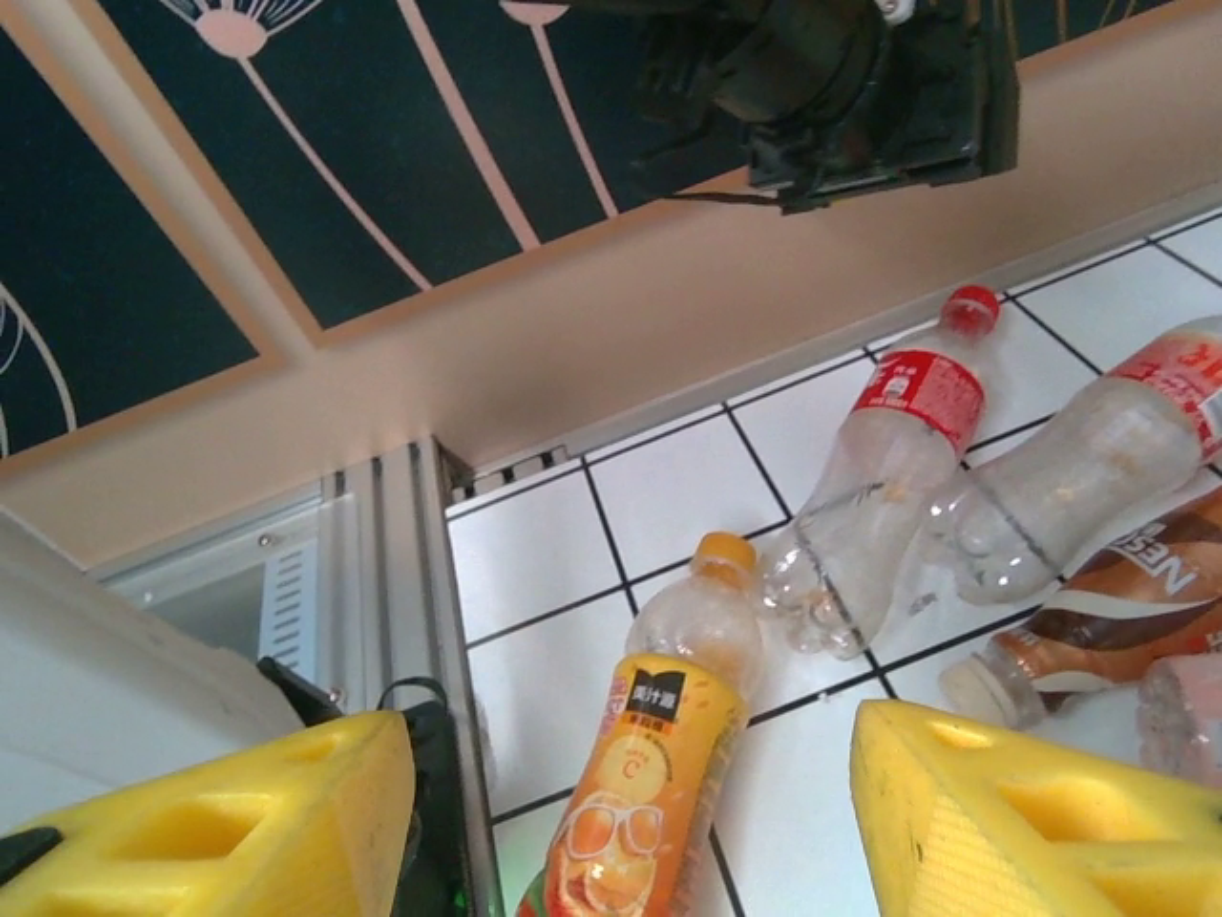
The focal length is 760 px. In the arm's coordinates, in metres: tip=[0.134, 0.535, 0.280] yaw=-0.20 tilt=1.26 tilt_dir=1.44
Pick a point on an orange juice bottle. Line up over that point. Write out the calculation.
Orange juice bottle: pixel (659, 755)
Going straight down, the gripper lands: below the picture
Gap right in the picture ~ -0.033 m
Gap up in the picture ~ 0.089 m
Picture right, in the arm's axes = (cos(yaw), sin(yaw)) = (cos(-0.20), sin(-0.20)) = (0.980, -0.199)
Picture up, in the arm's axes = (-sin(yaw), cos(yaw)) = (0.199, 0.980)
Move = gap right * picture right + gap up * picture up = -0.033 * (0.980, -0.199) + 0.089 * (0.199, 0.980) = (-0.015, 0.094) m
Goal = tip + move = (0.134, 0.535) + (-0.015, 0.094) = (0.119, 0.629) m
Distance to move = sqrt((-0.015)**2 + 0.094**2) = 0.095 m
Lined up before moving (within 0.02 m)? 0.095 >= 0.02, so no
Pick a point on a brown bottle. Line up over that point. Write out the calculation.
Brown bottle: pixel (1108, 633)
Going straight down, the gripper lands: below the picture
Gap right in the picture ~ 0.149 m
Gap up in the picture ~ 0.122 m
Picture right, in the arm's axes = (cos(yaw), sin(yaw)) = (cos(-0.20), sin(-0.20)) = (0.980, -0.199)
Picture up, in the arm's axes = (-sin(yaw), cos(yaw)) = (0.199, 0.980)
Move = gap right * picture right + gap up * picture up = 0.149 * (0.980, -0.199) + 0.122 * (0.199, 0.980) = (0.170, 0.090) m
Goal = tip + move = (0.134, 0.535) + (0.170, 0.090) = (0.304, 0.625) m
Distance to move = sqrt(0.170**2 + 0.090**2) = 0.192 m
Lined up before moving (within 0.02 m)? 0.192 >= 0.02, so no
